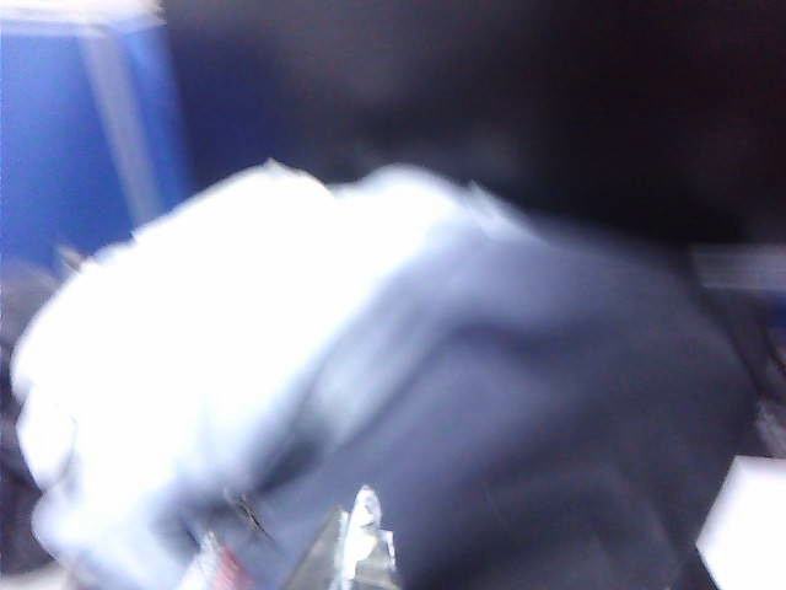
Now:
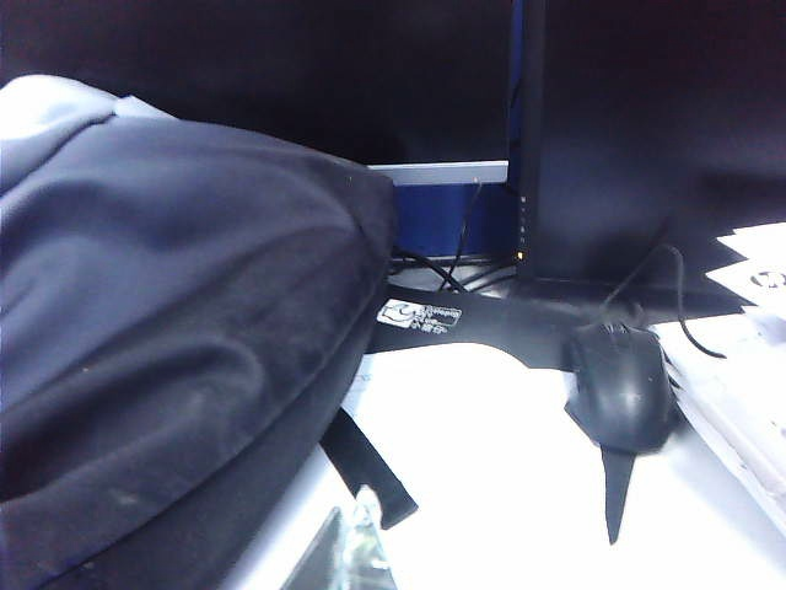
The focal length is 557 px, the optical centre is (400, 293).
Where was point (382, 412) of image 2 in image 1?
[727, 551]
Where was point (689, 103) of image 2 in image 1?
out of view
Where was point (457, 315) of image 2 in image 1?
out of view
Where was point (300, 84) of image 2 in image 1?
[651, 179]
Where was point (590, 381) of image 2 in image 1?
out of view
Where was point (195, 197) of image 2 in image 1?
[568, 322]
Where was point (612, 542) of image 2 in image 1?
out of view
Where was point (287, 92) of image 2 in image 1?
[635, 188]
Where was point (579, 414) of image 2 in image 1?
out of view
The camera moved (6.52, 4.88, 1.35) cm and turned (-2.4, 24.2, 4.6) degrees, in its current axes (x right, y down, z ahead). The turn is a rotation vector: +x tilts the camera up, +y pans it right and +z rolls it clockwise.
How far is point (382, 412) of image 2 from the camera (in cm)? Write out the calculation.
In image 1: (727, 551)
Lens distortion: small
Without the rotation = (727, 551) rotated by (2.4, -24.2, -4.6) degrees = (473, 476)
Shift in x = 473 - 382 = 91 px
Pixels from centre = 473 - 400 = 73 px
Depth = (focal length * move right - pixels from centre * move ahead) / shift = (557 * 6.52 - 73 * 1.35) / 91 = (3631.64 - 98.55) / 91 = 3533.09 / 91 = 38.8 cm
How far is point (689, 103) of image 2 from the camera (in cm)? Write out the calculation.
In image 1: out of view, so can't triangulate
Estimated depth ≈ 42.2 cm
